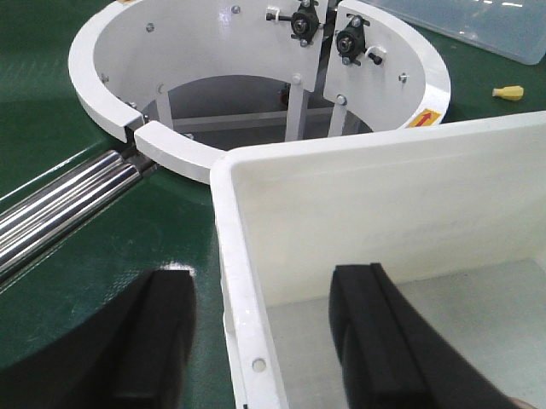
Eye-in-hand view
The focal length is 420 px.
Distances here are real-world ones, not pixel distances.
Going straight from the spot at (x=276, y=276) to the spot at (x=374, y=50) covers 24.5 inches.
The depth of the spot at (x=205, y=358) is 16.6 inches.
Of the spot at (x=77, y=369) and the spot at (x=412, y=299), the one nearer the lens is the spot at (x=77, y=369).
Straight-line distance, the spot at (x=235, y=43) to the spot at (x=412, y=299): 30.6 inches.
The camera is separated from the spot at (x=374, y=50) by 34.0 inches.
The segment joining the spot at (x=176, y=48) and the spot at (x=77, y=369) has a length of 38.9 inches.
